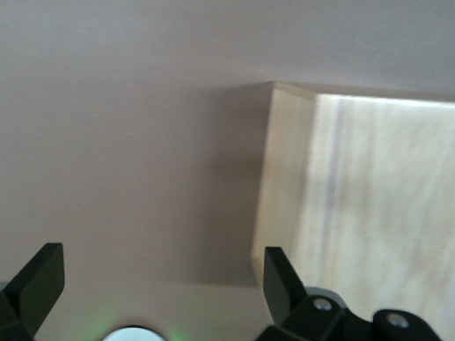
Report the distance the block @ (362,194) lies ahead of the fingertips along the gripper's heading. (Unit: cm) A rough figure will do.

24cm

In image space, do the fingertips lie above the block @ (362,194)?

no

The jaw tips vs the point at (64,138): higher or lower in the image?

lower

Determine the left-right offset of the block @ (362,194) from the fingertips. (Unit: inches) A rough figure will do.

9in to the right

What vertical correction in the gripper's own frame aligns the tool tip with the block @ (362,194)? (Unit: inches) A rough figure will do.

1in down

